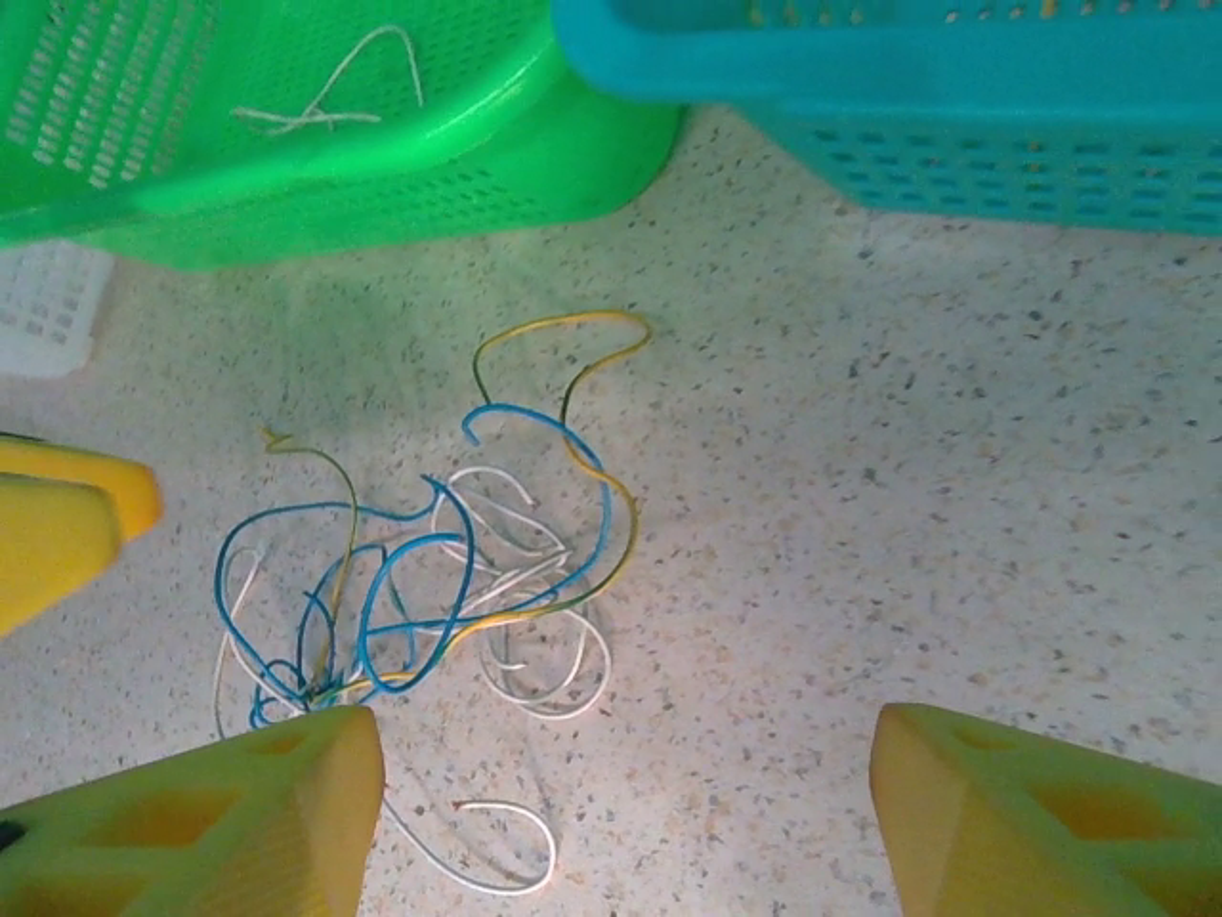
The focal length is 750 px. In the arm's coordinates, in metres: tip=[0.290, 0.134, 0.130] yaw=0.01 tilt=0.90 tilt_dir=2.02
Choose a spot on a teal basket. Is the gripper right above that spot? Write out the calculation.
Teal basket: pixel (1072, 113)
Spot straight below the gripper: (841, 730)
Gap right in the picture ≈ 0.064 m
Gap up in the picture ≈ 0.082 m
Picture right, in the arm's axes = (cos(yaw), sin(yaw)) = (cos(0.01), sin(0.01)) = (1.000, 0.010)
Picture up, in the arm's axes = (-sin(yaw), cos(yaw)) = (-0.010, 1.000)
Move = gap right × picture right + gap up × picture up = 0.064 × (1.000, 0.010) + 0.082 × (-0.010, 1.000) = (0.063, 0.083) m
Goal = tip + move = (0.290, 0.134) + (0.063, 0.083) = (0.353, 0.217) m
Length of the move = √(0.063² + 0.083²) = 0.104 m
Lined up (within 0.02 m)? 0.104 ≥ 0.02, so no
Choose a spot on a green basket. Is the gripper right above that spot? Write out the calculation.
Green basket: pixel (128, 157)
Spot straight below the gripper: (841, 730)
Gap right in the picture ≈ -0.334 m
Gap up in the picture ≈ 0.287 m
Picture right, in the arm's axes = (cos(yaw), sin(yaw)) = (cos(0.01), sin(0.01)) = (1.000, 0.010)
Picture up, in the arm's axes = (-sin(yaw), cos(yaw)) = (-0.010, 1.000)
Move = gap right × picture right + gap up × picture up = -0.334 × (1.000, 0.010) + 0.287 × (-0.010, 1.000) = (-0.337, 0.284) m
Goal = tip + move = (0.290, 0.134) + (-0.337, 0.284) = (-0.047, 0.418) m
Length of the move = √((-0.337)² + 0.284²) = 0.441 m
Lined up (within 0.02 m)? 0.441 ≥ 0.02, so no
